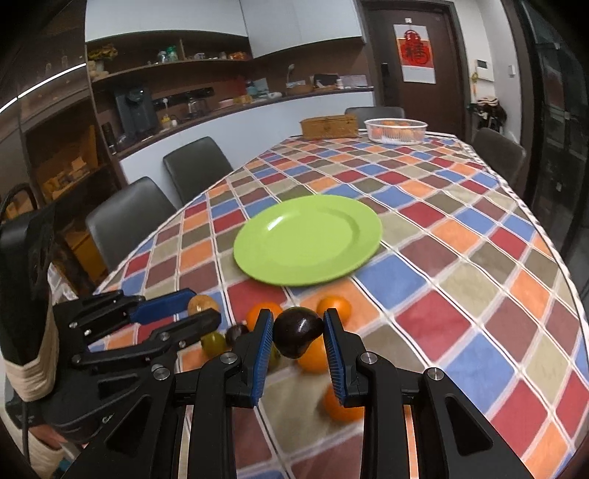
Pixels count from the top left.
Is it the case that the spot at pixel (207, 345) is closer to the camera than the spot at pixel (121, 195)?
yes
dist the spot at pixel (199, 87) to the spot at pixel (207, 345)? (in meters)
about 2.072 meters
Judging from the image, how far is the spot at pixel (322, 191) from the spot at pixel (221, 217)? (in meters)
about 0.226 meters
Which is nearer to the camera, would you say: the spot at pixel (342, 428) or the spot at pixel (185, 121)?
the spot at pixel (342, 428)
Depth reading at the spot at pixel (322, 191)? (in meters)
about 0.473 meters
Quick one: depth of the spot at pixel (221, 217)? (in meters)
about 0.474 meters
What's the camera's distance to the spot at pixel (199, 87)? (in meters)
about 1.416 meters
